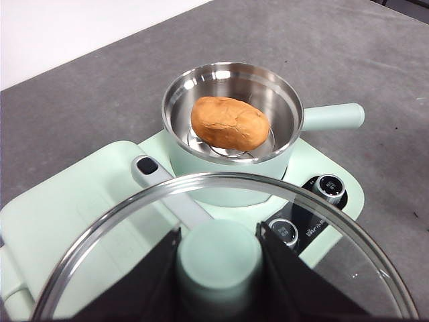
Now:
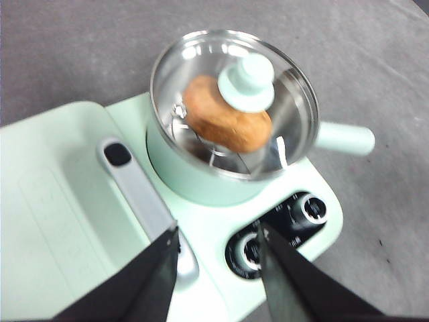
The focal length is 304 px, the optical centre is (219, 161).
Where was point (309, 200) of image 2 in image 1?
[323, 179]
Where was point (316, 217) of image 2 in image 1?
[335, 194]
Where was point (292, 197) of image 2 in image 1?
[309, 182]
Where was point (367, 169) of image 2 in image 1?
[382, 151]
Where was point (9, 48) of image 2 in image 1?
[55, 126]
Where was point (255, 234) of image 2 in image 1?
[279, 215]
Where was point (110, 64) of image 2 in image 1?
[134, 119]
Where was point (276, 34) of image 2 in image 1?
[267, 63]
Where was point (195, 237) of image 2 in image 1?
hidden
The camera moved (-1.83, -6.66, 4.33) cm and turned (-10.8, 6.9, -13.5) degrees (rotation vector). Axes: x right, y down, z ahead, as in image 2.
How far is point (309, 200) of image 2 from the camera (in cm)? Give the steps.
Match in image 1: (323, 179)
Lens distortion: small
Without the rotation = (323, 179) rotated by (10.8, -6.9, 13.5) degrees = (284, 141)
Disparity in y = 141 - 200 = -59 px
Pixels from centre = 141 - 161 = -20 px
Depth = (focal length * move down - pixels from centre * move ahead) / disparity = (304 * (-6.66) - (-20) * 4.33) / (-59) = (-2024.64 - (-86.6)) / (-59) = -1938.04 / (-59) = 32.8 cm
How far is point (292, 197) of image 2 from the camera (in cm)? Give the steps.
Match in image 1: (309, 182)
Lens distortion: small
Without the rotation = (309, 182) rotated by (10.8, -6.9, 13.5) degrees = (270, 141)
Disparity in y = 141 - 197 = -56 px
Pixels from centre = 141 - 161 = -20 px
Depth = (focal length * move down - pixels from centre * move ahead) / disparity = (304 * (-6.66) - (-20) * 4.33) / (-56) = (-2024.64 - (-86.6)) / (-56) = -1938.04 / (-56) = 34.6 cm
